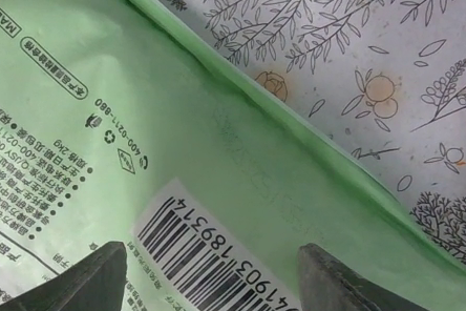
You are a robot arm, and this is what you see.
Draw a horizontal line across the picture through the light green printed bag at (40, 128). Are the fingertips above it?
no

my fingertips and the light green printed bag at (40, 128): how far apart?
7.4 cm

